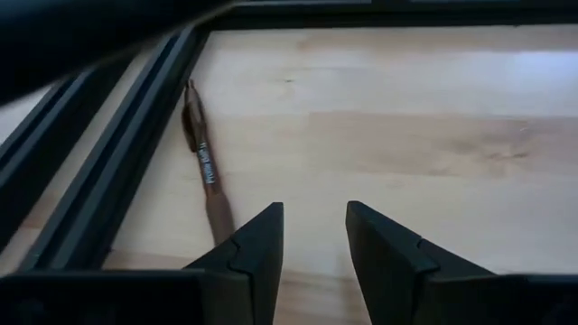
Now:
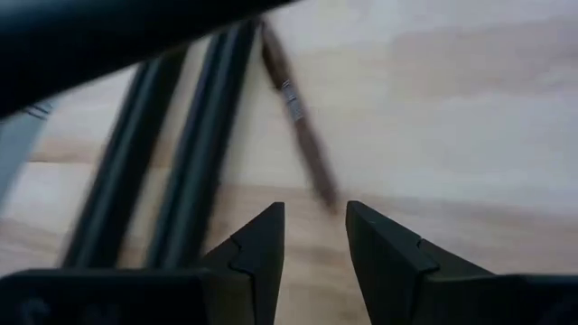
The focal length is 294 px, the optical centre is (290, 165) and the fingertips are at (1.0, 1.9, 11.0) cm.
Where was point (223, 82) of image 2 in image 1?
[135, 131]
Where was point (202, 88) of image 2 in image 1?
[110, 134]
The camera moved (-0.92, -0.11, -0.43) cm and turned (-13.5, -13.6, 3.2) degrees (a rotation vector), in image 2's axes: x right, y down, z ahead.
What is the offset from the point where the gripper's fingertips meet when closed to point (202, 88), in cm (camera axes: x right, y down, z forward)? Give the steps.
Same point in image 1: (110, 134)
Lens distortion: small, but the point shifts too little to triangulate reliably
Depth by eye ≈ 17.7 cm
Right of the camera = (x − centre x) × depth / focal length = (202 − 290) × 17.7 / 294 = -5.3 cm
Down from the camera = (y − centre y) × depth / focal length = (88 − 165) × 17.7 / 294 = -4.6 cm
Offset = (right, down, depth) − fingertips = (-5.3, -4.6, 17.7) − (1.0, 1.9, 11.0) = (-6.3, -6.5, 6.7) cm
Would closing now pinch that exact spot? no
